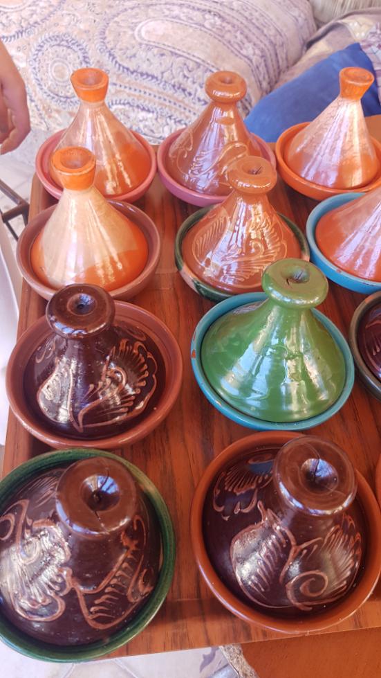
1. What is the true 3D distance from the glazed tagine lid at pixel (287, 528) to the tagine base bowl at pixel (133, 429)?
10.8 centimeters.
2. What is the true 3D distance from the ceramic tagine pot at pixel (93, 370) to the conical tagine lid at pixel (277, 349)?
10.5 centimeters.
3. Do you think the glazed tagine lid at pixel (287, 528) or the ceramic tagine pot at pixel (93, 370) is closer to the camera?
The glazed tagine lid.
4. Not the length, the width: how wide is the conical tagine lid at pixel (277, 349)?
8.2 centimeters.
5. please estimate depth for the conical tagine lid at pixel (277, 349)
42.3 centimeters.
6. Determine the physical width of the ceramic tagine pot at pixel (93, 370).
9.8 centimeters.
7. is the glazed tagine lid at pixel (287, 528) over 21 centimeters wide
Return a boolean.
False
